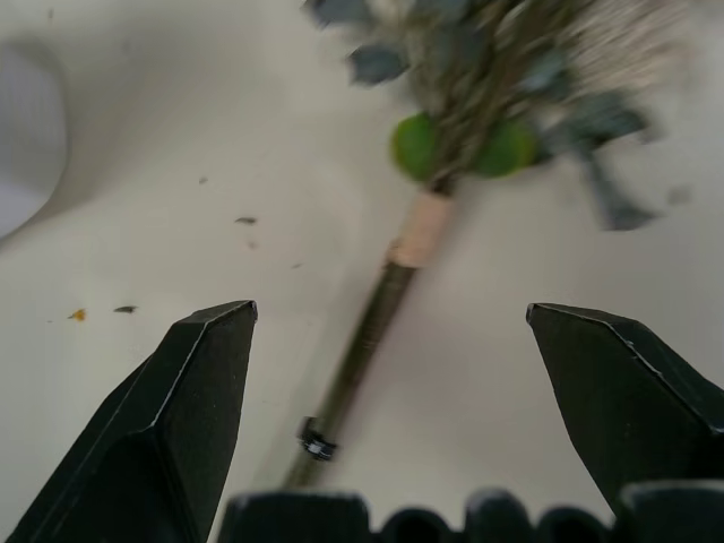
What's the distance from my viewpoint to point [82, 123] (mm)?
171 mm

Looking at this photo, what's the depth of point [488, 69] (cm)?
14.5 cm

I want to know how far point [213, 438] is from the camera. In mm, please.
74 mm

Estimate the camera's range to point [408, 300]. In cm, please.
15.9 cm

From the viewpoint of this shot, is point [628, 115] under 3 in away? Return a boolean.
false

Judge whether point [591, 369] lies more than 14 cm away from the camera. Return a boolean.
false

